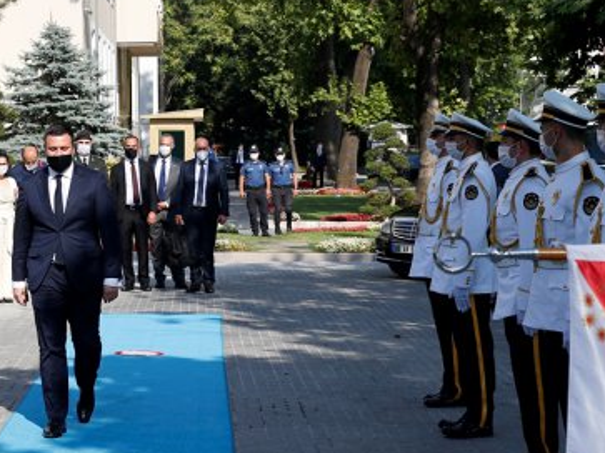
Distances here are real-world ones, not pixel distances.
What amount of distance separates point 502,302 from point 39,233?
3.40m

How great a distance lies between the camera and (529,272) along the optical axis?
27.8 ft

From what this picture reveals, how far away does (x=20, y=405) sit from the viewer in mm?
11883

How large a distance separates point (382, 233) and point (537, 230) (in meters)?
16.3

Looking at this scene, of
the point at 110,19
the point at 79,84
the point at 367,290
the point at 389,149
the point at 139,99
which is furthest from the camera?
the point at 139,99

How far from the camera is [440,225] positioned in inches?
416

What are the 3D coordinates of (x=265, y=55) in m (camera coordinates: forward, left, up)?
(79.61, 1.87, 8.68)

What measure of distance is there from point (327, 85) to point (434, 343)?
49.7 meters

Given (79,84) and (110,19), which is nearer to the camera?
(79,84)

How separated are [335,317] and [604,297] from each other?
13.4 meters

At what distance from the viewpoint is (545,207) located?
27.7 ft

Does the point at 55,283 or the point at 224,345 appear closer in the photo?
the point at 55,283

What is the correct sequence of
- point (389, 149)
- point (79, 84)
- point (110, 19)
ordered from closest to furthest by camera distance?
point (79, 84), point (389, 149), point (110, 19)

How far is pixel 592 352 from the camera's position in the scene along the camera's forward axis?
4.98m

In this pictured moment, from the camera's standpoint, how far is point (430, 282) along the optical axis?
35.8 feet

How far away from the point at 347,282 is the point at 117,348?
8.63 meters

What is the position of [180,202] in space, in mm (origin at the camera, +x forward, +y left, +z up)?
(21031, 1638, 325)

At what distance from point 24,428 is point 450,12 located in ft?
105

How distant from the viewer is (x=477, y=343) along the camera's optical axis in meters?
10.1

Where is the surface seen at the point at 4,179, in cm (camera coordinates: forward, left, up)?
(2096, 400, 64)

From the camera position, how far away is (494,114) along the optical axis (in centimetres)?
5880

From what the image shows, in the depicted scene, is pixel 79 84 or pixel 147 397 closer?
pixel 147 397

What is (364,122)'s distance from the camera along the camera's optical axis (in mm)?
48087
